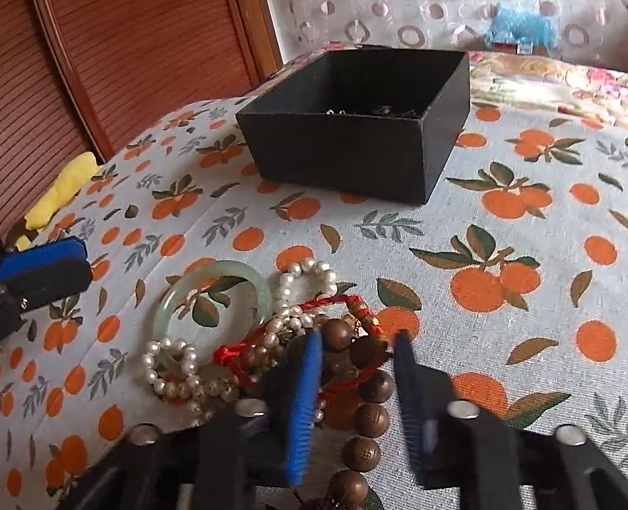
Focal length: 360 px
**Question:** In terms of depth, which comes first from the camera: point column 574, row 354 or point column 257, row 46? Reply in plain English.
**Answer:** When point column 574, row 354 and point column 257, row 46 are compared by distance to the camera, the closer is point column 574, row 354.

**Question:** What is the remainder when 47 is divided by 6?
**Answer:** The remainder is 5.

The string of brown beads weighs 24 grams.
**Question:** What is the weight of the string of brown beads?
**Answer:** 24 grams

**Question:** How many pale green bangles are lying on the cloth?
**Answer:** There is one pale green bangle.

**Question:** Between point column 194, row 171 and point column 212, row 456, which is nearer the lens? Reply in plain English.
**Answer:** Looking at point column 212, row 456 and point column 194, row 171, the camera sits closer to point column 212, row 456.

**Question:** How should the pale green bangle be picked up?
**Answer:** Grip its rim gently and avoid squeezing or dropping it, as it could crack.

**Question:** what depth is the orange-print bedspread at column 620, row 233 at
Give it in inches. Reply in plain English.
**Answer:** Measured from the camera, the orange-print bedspread at column 620, row 233 is 5.7 inches away.

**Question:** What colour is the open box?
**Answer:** Black

